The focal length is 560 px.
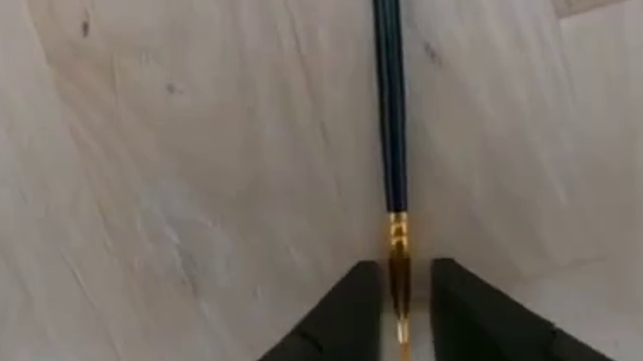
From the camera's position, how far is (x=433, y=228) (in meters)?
0.08

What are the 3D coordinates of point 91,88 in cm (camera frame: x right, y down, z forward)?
(-3.2, -1.3, 8.0)

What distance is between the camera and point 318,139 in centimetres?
8.0

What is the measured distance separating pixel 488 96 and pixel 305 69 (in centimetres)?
2.6

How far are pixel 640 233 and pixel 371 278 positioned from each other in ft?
0.13

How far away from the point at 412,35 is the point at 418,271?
0.04 m

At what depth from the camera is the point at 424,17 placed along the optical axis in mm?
76

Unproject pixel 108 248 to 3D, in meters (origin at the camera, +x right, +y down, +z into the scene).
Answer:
(-0.032, 0.010, 0.086)

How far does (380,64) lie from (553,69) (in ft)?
0.08

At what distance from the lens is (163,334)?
0.09 m

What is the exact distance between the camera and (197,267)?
0.09m

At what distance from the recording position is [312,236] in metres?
0.08

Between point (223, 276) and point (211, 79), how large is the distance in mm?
29

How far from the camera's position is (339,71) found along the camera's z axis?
78 mm

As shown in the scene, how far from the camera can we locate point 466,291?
80 millimetres

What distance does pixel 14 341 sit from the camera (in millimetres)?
90

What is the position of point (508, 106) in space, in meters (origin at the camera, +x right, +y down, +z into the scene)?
(0.027, -0.010, 0.078)

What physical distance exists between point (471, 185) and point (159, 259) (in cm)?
4.8
